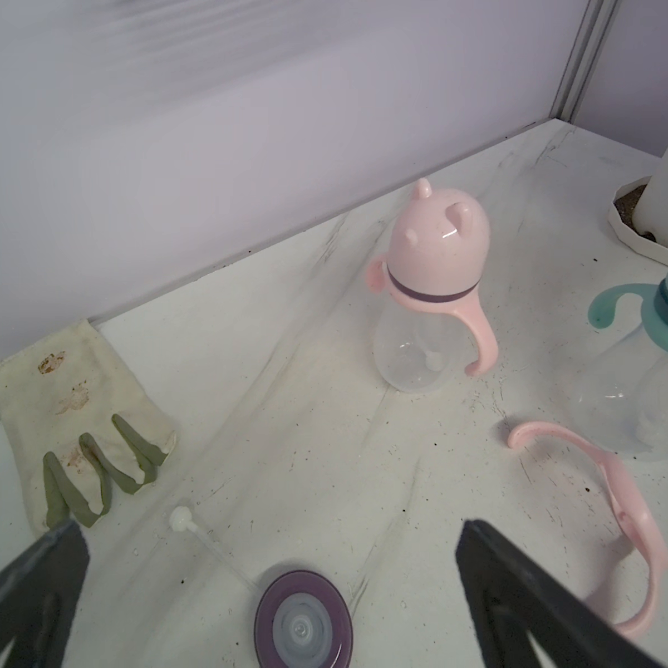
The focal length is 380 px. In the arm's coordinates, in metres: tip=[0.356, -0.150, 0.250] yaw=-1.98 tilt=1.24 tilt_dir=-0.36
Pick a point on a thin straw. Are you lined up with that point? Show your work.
Thin straw: at (198, 532)
Spot straight below the gripper: (326, 646)
Error right in the image: about -0.104 m
Error up in the image: about 0.076 m
Image right, in the arm's axes = (cos(yaw), sin(yaw)) = (cos(-1.98), sin(-1.98)) = (-0.398, -0.917)
Image up, in the arm's axes = (-sin(yaw), cos(yaw)) = (0.917, -0.398)
Move = error right * image right + error up * image up = -0.104 * (-0.398, -0.917) + 0.076 * (0.917, -0.398) = (0.111, 0.065) m
New position = tip + move = (0.356, -0.150) + (0.111, 0.065) = (0.467, -0.085) m
Length of the move = sqrt(0.111^2 + 0.065^2) = 0.129 m
Lined up (within 0.02 m)? 0.129 >= 0.02, so no
